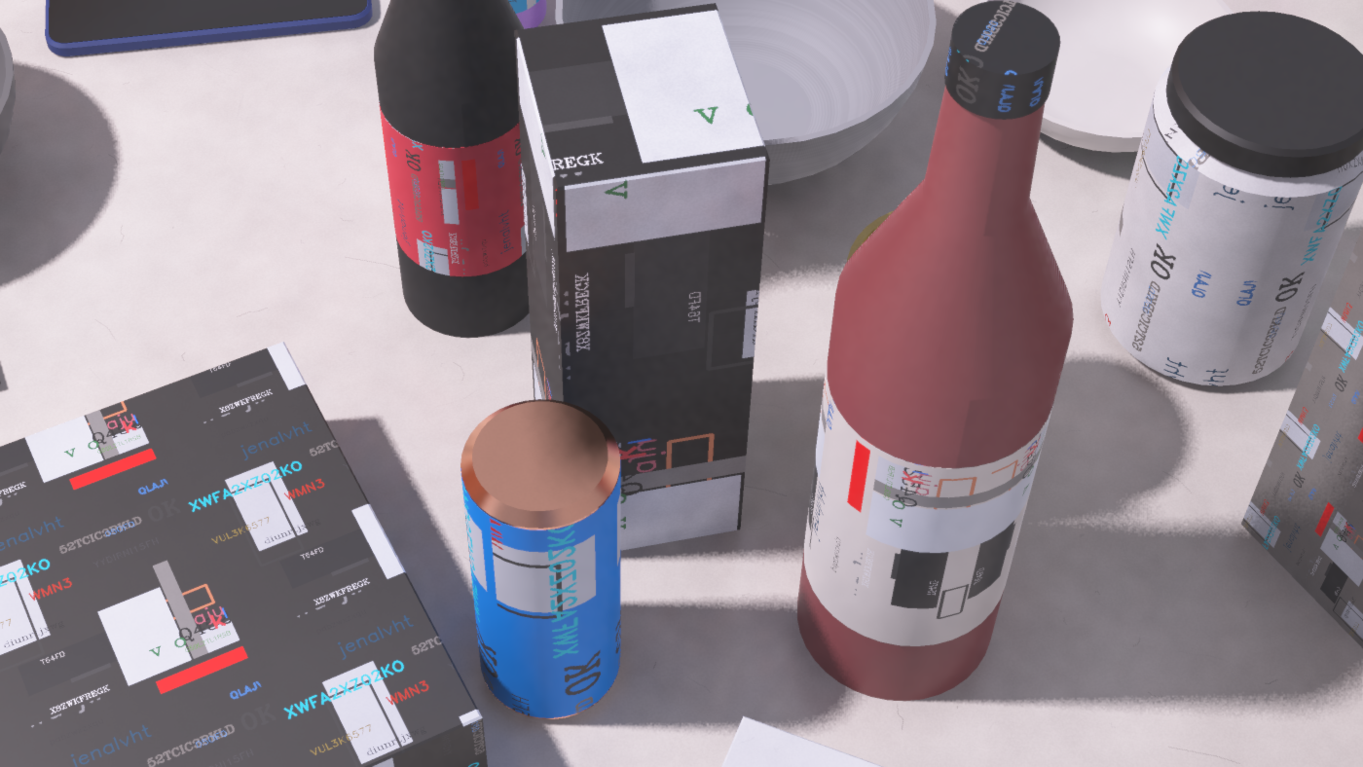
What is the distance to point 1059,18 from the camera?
3.342 feet

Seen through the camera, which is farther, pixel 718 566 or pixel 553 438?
pixel 718 566

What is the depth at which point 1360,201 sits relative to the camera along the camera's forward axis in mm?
961

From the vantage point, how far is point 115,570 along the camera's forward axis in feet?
2.495

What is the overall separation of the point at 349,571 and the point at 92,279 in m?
0.233

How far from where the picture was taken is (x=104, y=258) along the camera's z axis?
0.923m

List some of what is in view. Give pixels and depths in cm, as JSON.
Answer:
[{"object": "can", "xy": [544, 555], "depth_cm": 69.6}, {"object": "bottle", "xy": [939, 384], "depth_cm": 64.8}]

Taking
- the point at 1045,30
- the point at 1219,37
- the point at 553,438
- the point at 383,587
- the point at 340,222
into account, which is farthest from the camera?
the point at 340,222

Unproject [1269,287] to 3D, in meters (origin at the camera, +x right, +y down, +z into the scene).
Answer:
(0.233, -0.038, 0.837)

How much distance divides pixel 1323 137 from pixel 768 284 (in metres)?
0.248

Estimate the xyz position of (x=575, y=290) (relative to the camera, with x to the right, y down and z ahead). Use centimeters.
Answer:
(-3.5, -3.1, 70.4)

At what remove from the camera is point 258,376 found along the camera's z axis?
817mm

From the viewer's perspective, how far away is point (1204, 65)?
0.809 m

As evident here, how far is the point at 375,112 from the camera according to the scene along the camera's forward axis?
0.982 meters

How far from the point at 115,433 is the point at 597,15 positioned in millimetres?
312

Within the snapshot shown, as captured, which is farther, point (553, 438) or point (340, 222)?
point (340, 222)

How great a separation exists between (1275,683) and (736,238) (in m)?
0.283

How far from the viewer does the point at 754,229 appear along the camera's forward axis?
70.0cm
